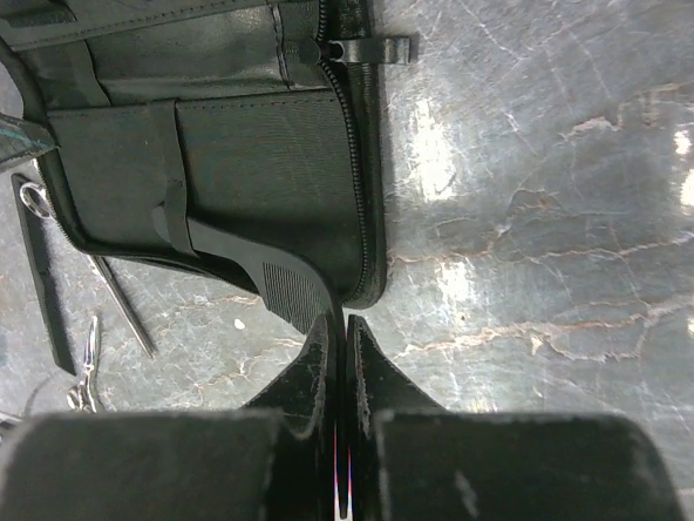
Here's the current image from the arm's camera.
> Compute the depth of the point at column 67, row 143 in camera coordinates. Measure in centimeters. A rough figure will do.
27 centimeters
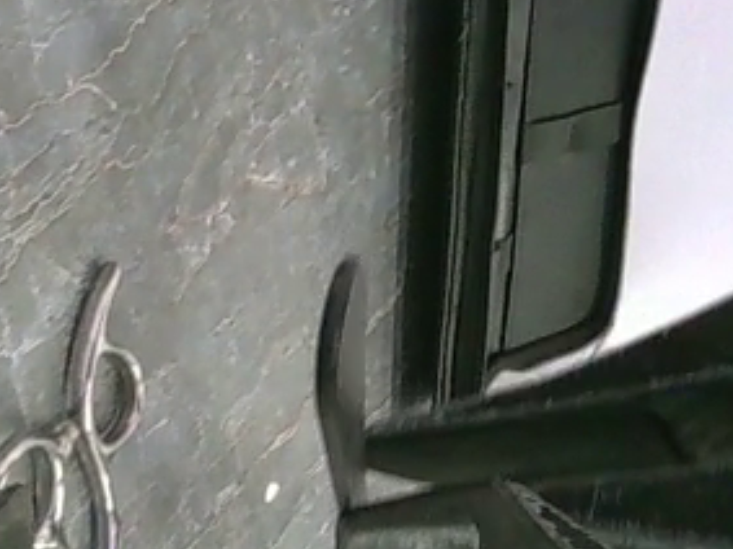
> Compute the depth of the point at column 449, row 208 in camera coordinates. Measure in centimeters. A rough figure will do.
37 centimeters
